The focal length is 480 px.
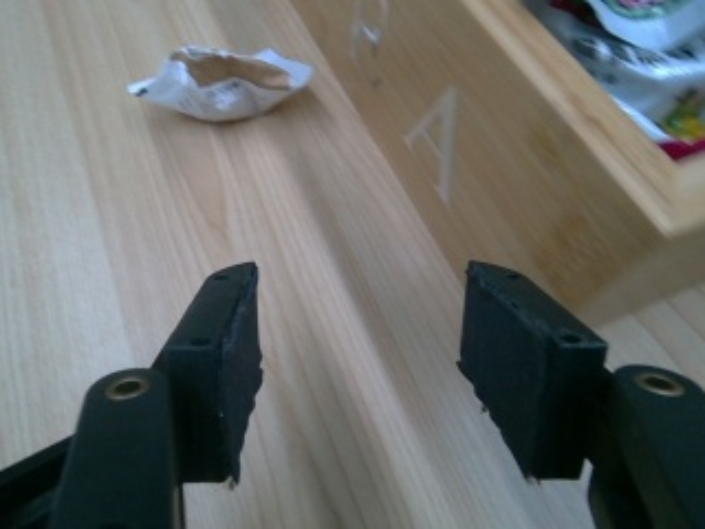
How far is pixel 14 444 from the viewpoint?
5.00 inches

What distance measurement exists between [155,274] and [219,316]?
89mm

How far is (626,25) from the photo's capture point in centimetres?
12.5

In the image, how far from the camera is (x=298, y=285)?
6.17 inches

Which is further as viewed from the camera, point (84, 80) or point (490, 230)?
point (84, 80)

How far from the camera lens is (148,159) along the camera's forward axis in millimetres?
177

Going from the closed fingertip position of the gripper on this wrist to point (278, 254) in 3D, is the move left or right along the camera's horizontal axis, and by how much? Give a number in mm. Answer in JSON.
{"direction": "left", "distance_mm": 26}

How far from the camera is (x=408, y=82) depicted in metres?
0.150

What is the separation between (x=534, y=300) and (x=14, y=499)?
0.266ft

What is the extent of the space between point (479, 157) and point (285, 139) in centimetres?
8.5

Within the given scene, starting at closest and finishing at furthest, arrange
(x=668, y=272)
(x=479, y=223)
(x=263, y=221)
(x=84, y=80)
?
(x=668, y=272), (x=479, y=223), (x=263, y=221), (x=84, y=80)

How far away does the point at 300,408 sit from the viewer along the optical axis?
13.8cm

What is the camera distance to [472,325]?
3.78 inches

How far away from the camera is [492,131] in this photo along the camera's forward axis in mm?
120

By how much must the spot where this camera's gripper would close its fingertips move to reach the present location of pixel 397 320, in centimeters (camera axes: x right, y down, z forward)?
(1.3, 1.1, 4.1)

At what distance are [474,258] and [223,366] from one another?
0.098 m

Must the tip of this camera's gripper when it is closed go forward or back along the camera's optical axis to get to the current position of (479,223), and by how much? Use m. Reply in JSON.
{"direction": "forward", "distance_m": 0.026}

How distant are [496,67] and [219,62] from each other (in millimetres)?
98

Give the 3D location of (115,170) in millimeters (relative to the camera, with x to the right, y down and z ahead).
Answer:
(-89, -35, 173)

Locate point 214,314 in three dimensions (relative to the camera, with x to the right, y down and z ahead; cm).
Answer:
(-2.3, 0.8, 7.8)

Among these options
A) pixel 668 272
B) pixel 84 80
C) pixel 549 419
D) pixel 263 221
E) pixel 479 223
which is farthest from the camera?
pixel 84 80

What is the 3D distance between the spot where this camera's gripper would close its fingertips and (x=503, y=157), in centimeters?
4.8

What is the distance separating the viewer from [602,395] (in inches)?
2.83

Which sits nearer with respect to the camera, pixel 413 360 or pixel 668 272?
pixel 668 272

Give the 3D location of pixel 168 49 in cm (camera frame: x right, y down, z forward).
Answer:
(-8.2, -9.5, 20.7)

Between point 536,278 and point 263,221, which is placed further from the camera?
point 263,221
